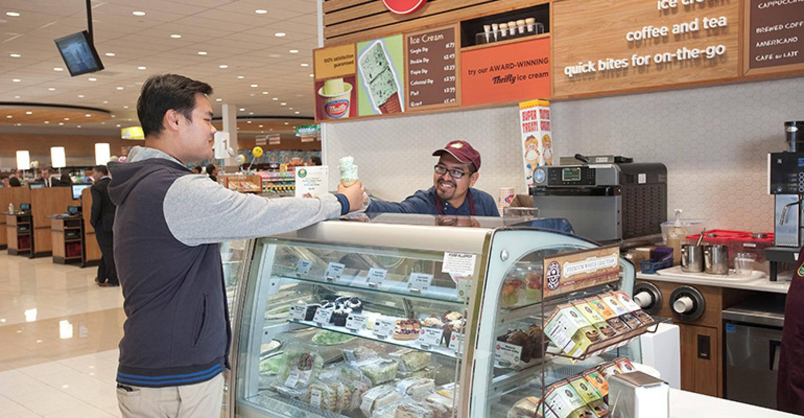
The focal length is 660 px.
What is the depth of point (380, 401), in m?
2.105
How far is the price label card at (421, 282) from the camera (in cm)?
202.0
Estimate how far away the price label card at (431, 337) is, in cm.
199.4
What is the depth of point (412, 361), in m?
2.182
